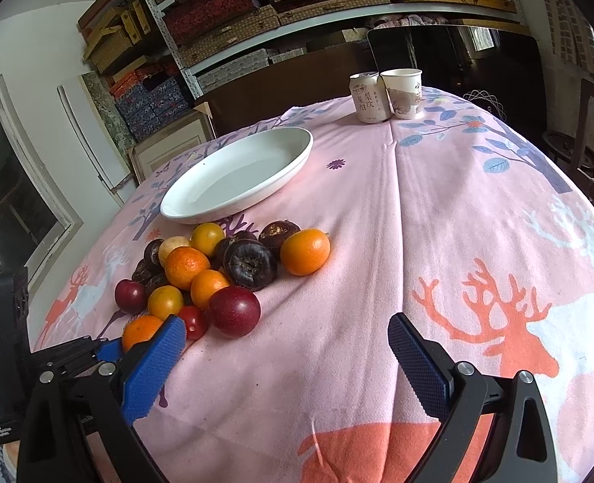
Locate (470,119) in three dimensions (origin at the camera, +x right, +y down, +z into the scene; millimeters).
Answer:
(274, -192, 288)

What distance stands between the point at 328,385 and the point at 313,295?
0.238 feet

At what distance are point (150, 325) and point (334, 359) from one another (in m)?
0.14

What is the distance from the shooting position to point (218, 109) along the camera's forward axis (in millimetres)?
1144

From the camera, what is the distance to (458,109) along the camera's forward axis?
0.33m

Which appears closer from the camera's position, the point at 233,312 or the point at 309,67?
the point at 233,312

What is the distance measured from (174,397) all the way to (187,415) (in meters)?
0.02

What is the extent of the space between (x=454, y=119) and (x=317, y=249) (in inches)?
12.91

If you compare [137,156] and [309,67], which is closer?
[309,67]

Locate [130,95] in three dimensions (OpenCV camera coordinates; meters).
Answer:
(-1.059, -0.949, 1.140)

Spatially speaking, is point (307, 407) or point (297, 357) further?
point (297, 357)

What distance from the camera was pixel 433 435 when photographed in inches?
3.38

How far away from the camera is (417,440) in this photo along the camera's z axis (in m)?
0.09

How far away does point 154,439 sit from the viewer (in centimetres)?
12.3

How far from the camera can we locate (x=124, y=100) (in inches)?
45.53

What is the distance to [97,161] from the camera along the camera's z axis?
1.10 meters

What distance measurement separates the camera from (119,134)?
1243mm

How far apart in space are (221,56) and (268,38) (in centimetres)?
25.5

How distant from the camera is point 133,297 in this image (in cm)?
22.5

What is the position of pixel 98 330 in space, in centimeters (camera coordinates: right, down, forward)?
(-26.5, 11.8, 24.2)

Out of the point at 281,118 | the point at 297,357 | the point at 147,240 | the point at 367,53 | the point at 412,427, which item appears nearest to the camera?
the point at 412,427

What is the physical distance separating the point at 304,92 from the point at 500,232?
1.14m

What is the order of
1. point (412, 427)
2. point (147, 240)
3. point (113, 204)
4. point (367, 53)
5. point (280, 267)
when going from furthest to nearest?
1. point (113, 204)
2. point (367, 53)
3. point (147, 240)
4. point (280, 267)
5. point (412, 427)
